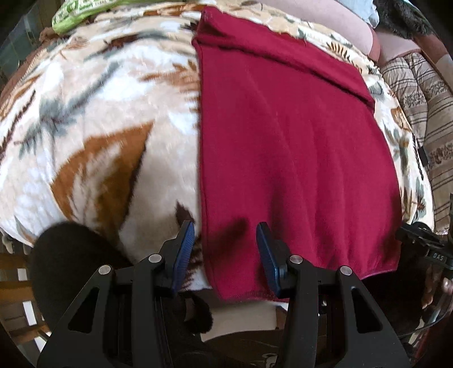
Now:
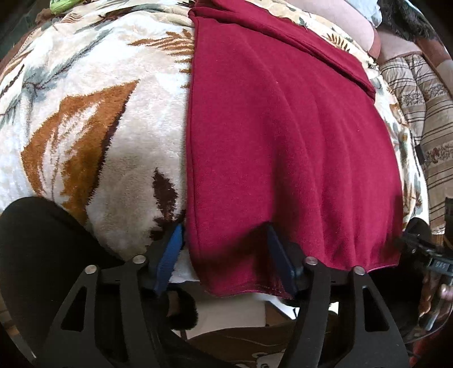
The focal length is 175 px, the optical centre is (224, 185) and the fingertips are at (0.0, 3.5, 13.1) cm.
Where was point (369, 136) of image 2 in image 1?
[366, 151]
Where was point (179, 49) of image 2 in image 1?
[187, 85]
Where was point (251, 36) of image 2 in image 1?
[252, 63]
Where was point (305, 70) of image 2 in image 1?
[303, 93]
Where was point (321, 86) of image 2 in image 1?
[319, 109]
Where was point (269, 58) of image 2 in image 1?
[269, 87]
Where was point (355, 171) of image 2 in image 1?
[349, 190]
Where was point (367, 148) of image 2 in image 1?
[363, 165]
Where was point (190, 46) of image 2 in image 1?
[197, 81]
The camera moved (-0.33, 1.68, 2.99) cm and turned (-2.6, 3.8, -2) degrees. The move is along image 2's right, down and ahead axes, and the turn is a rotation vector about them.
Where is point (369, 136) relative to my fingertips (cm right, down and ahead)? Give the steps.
Match in image 1: (366, 151)
Lens distortion: too large to triangulate
Estimated depth ≈ 17.8 cm
Right of the camera ≈ 20.8 cm
Down from the camera ≈ -7.1 cm
Offset = (right, down, depth) - fingertips = (20.8, -7.1, 17.8) - (0.0, 3.5, 13.1) = (20.8, -10.6, 4.7) cm
Would closing now pinch that exact spot? no
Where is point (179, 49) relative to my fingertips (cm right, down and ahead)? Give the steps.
Match in image 1: (187, 85)
Lens distortion: too large to triangulate
Estimated depth ≈ 13.6 cm
Right of the camera ≈ -4.6 cm
Down from the camera ≈ -14.1 cm
Offset = (right, down, depth) - fingertips = (-4.6, -14.1, 13.6) - (0.0, 3.5, 13.1) = (-4.6, -17.6, 0.5) cm
Would closing now pinch that exact spot? no
